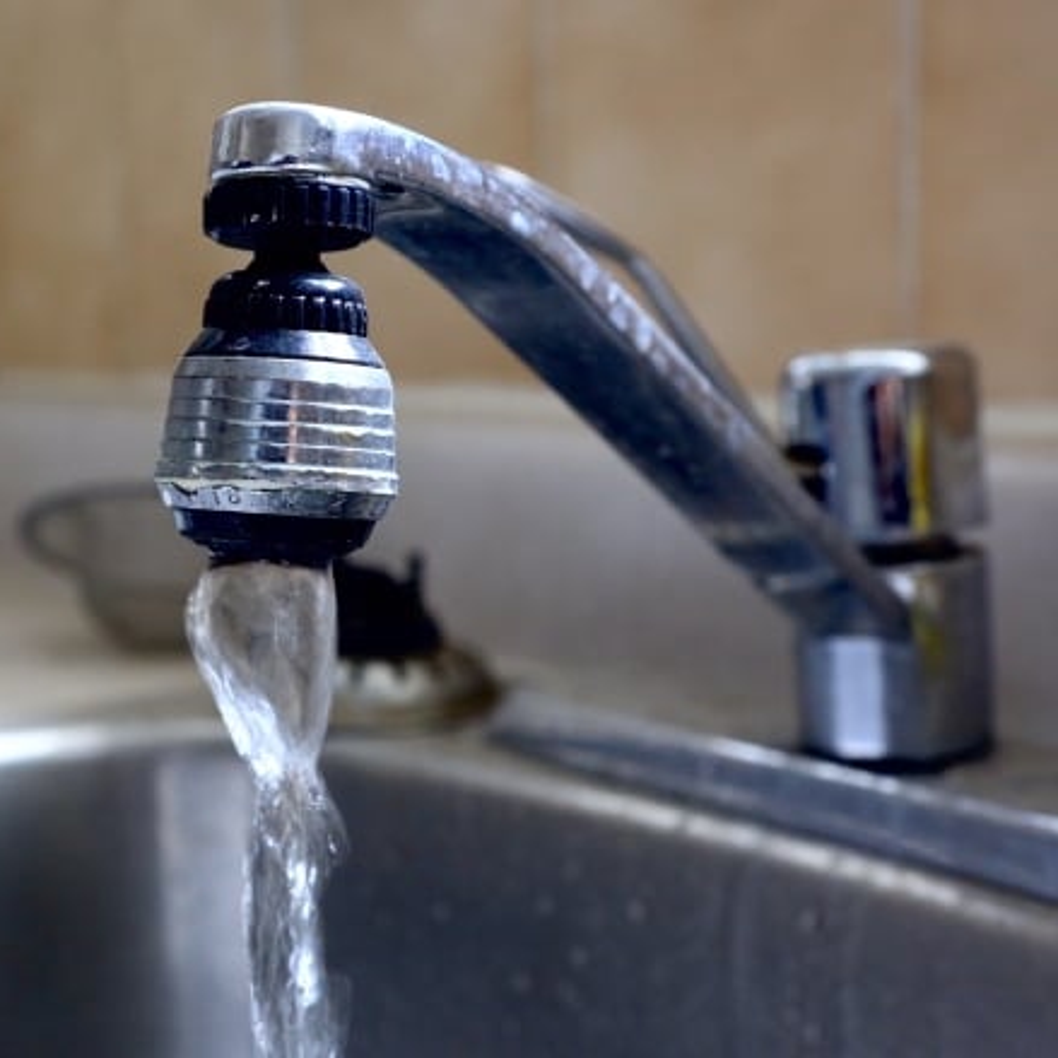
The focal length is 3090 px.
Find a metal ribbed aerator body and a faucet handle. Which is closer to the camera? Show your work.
Metal ribbed aerator body: pixel (283, 391), depth ~ 50.7 cm
Faucet handle: pixel (890, 437), depth ~ 66.5 cm
Comparison: 50.7 < 66.5
Closer: metal ribbed aerator body
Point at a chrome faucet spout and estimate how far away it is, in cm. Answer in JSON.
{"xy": [644, 415], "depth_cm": 62.1}
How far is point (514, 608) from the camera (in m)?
0.874
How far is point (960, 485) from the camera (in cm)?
67.6
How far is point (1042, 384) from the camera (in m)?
0.731
